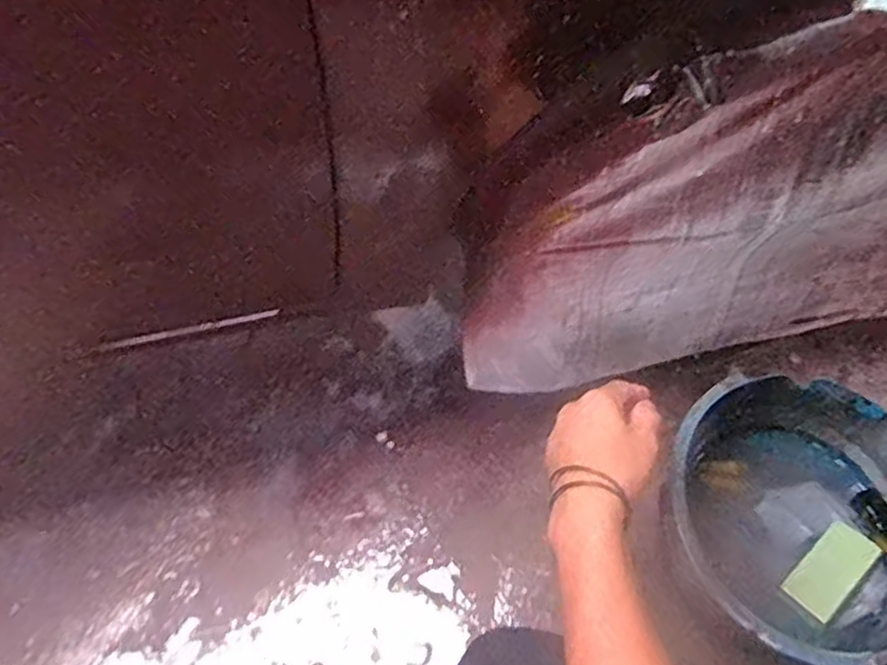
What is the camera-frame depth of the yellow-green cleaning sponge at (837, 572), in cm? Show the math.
Edge pixels: (863, 534), (803, 609)
Real span across the line of sight ≈ 9.6 cm
Span in the image = √((863 - 803)² + (609 - 534)²) = 96 px
Focal length ≈ 690 px
Distance from the camera = focal length · real span / span in the image = 690 · 9.6 / 96 = 69.0 cm
